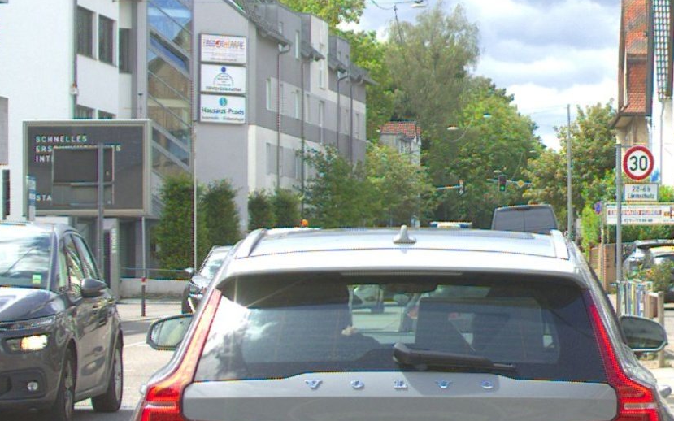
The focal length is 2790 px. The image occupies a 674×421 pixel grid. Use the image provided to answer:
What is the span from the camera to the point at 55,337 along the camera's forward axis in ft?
68.3

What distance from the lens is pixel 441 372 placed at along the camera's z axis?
383 inches

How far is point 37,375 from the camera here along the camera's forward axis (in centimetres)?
2081

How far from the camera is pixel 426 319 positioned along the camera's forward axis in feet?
28.9

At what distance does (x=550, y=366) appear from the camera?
955 cm
